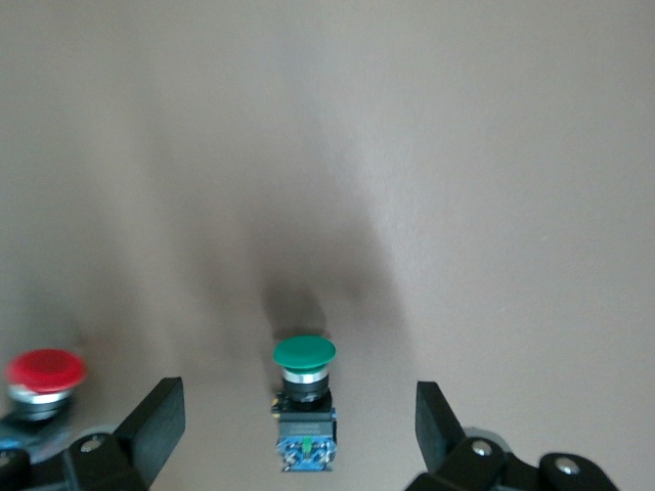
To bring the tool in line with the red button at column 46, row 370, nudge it left.
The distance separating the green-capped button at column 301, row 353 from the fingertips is 7.9 cm.
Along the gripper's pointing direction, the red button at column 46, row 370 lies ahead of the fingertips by 7.6 cm.
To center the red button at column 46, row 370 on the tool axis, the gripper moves 16.2 cm left and 2.5 cm down.
